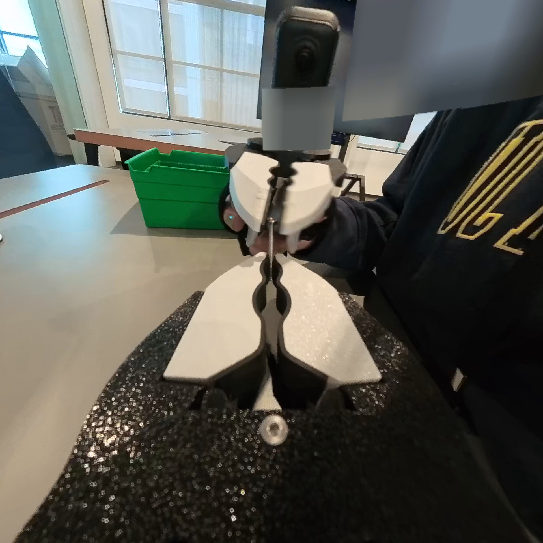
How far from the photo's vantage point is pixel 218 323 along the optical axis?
81mm

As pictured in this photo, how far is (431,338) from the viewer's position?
0.651 ft

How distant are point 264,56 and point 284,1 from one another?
398 millimetres

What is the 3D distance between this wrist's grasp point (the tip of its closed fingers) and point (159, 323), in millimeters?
143

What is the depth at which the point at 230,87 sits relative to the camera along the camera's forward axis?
3.40 meters

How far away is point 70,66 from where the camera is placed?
2957 mm

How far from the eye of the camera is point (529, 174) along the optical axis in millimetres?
150

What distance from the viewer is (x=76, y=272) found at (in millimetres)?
266

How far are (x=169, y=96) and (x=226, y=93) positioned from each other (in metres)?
0.86

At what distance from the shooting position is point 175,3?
116.30 inches

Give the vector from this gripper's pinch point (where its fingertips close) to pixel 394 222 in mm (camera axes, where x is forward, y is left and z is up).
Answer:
(142, -154, 52)

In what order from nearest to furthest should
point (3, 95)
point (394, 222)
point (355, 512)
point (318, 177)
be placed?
point (355, 512) < point (318, 177) < point (394, 222) < point (3, 95)

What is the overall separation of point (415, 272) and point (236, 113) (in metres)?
4.22

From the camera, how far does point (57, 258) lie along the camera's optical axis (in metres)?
0.28

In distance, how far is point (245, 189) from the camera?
0.12 metres

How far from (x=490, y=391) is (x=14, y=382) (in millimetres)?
319

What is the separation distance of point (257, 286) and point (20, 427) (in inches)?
6.79

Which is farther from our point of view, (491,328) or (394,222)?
(394,222)

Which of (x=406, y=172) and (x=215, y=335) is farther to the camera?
(x=406, y=172)

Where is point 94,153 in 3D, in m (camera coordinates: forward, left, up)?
(1.084, 0.841, 0.559)

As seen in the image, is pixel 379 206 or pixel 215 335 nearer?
pixel 215 335

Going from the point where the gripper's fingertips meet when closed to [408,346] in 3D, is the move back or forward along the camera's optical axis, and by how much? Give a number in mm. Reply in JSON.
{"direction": "forward", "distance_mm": 88}

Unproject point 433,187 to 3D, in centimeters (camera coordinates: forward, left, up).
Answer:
(21.8, -15.6, 8.0)

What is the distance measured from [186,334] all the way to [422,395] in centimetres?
7.1

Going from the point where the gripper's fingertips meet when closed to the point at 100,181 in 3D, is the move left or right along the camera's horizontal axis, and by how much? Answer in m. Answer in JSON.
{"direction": "left", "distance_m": 0.444}

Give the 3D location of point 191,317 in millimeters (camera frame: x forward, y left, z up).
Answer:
(83, 29, -17)

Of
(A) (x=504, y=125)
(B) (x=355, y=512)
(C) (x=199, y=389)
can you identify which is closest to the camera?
(B) (x=355, y=512)
